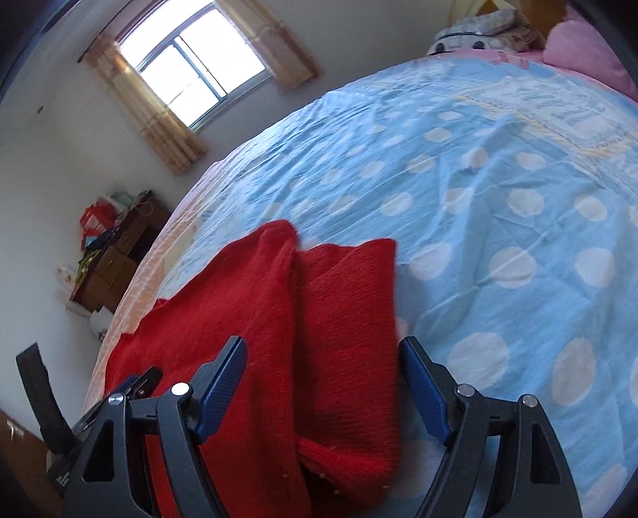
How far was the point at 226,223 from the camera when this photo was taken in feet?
1.194

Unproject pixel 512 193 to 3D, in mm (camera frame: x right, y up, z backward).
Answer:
(136, 58, -129)

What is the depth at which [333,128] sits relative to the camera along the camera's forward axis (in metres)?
0.424

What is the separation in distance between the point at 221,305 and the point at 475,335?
186 millimetres

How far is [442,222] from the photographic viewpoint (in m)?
0.152

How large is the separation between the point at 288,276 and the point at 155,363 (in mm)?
181

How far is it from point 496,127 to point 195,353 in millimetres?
362

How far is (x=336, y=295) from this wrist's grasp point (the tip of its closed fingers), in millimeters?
28

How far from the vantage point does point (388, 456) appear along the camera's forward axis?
0.076 meters

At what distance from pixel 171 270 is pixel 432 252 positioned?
433mm

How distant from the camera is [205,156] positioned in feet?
5.951

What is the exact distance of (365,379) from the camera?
0.332 ft

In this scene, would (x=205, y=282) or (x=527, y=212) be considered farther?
(x=205, y=282)

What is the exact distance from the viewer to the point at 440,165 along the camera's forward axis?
0.612 feet

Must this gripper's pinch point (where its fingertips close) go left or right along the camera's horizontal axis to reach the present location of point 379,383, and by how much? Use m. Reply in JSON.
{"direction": "right", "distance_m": 0.024}

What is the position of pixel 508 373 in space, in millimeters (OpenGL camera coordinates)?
(83, -44, -79)

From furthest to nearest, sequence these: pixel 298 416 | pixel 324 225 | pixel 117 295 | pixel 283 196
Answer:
pixel 117 295
pixel 283 196
pixel 324 225
pixel 298 416

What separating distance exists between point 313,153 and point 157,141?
2.038 metres

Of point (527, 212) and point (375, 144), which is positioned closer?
point (527, 212)

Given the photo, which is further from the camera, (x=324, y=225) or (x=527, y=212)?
(x=324, y=225)

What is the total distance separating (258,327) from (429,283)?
103mm

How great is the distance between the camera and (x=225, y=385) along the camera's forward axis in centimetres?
8.7

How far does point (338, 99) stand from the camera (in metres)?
0.692

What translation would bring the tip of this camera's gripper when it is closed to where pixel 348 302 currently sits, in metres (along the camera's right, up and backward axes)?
(0.013, 0.021, -0.002)

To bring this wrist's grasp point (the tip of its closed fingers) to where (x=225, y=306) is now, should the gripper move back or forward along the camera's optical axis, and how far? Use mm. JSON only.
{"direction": "forward", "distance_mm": 62}

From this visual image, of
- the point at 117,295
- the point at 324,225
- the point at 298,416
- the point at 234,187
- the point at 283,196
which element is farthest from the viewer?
the point at 117,295

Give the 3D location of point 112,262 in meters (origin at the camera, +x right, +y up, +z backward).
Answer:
(-1.502, 0.085, -1.293)
